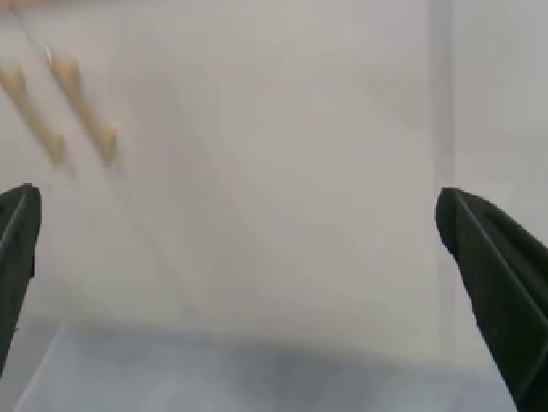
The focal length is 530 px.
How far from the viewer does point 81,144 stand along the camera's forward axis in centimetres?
64.8

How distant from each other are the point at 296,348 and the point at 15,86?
1.992 ft

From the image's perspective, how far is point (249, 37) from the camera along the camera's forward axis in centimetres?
48.7

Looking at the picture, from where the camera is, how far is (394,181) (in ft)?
1.90

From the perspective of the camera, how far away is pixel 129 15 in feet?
1.62

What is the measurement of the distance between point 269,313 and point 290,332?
0.06m

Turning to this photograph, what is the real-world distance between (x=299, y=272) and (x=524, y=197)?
29.7 cm

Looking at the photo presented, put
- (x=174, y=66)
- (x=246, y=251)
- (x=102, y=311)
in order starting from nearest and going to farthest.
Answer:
(x=174, y=66), (x=246, y=251), (x=102, y=311)

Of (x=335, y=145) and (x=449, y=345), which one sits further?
(x=449, y=345)

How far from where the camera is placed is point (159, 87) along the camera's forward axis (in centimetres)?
55.3

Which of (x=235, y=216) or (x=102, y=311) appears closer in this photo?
(x=235, y=216)

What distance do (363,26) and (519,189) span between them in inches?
9.09

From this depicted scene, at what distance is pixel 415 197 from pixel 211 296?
39.5 cm

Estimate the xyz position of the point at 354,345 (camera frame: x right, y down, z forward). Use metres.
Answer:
(0.124, 0.220, 0.852)

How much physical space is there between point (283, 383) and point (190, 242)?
1.276 feet

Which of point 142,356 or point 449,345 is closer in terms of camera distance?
point 449,345

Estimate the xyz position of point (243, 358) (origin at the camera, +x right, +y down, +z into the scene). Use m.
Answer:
(-0.062, 0.301, 1.043)

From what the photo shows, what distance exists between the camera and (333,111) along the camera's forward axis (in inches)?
20.87

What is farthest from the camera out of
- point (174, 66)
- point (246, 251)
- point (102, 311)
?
point (102, 311)

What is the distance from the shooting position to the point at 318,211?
64.0cm

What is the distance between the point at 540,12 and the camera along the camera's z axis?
426 mm

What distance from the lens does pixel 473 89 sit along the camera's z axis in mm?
483

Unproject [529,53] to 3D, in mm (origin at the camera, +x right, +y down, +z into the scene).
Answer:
(201, -121, 451)
